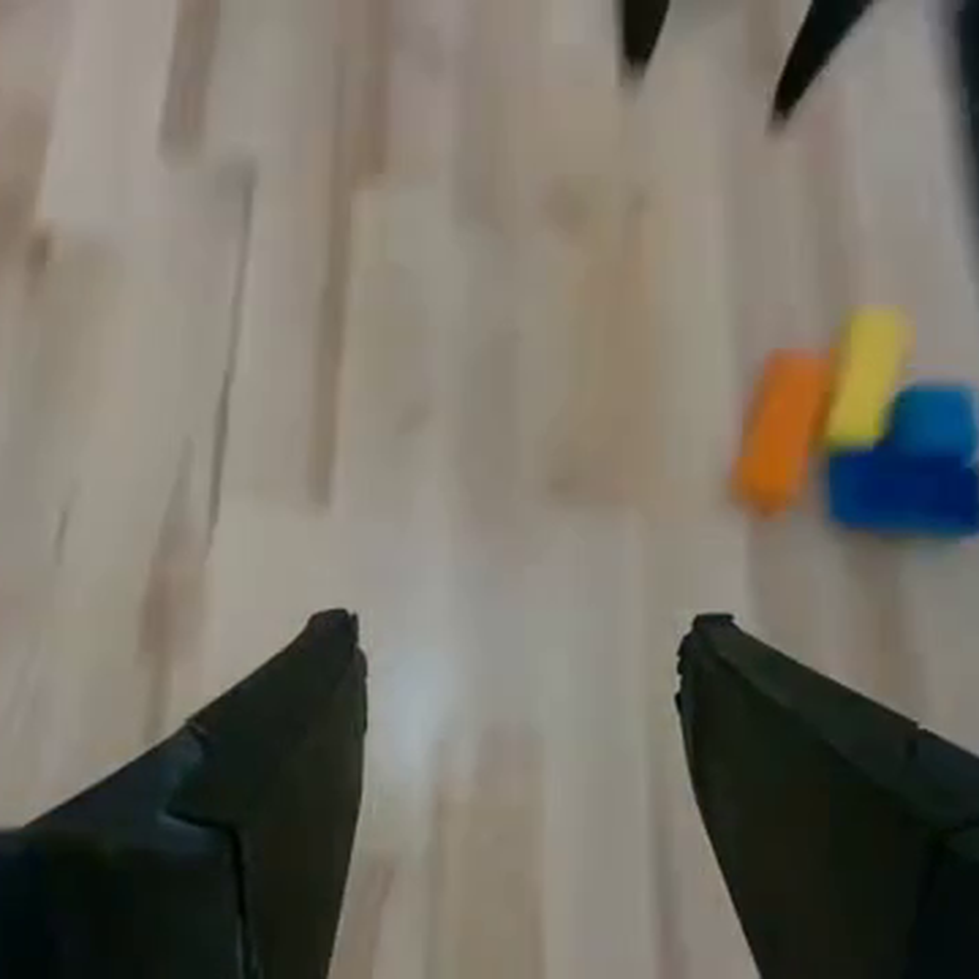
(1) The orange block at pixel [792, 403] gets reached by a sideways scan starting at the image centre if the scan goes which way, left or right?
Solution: Right
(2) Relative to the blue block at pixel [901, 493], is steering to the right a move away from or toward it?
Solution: Toward
